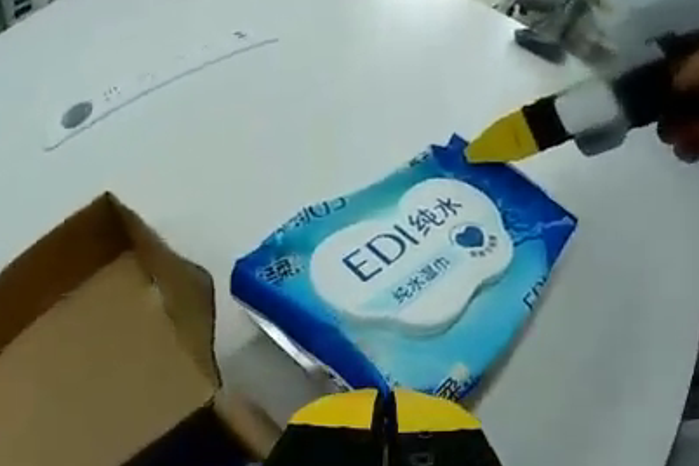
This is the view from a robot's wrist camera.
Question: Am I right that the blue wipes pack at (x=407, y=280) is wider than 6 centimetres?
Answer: Yep

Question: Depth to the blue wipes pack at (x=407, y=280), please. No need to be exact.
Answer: 16 centimetres

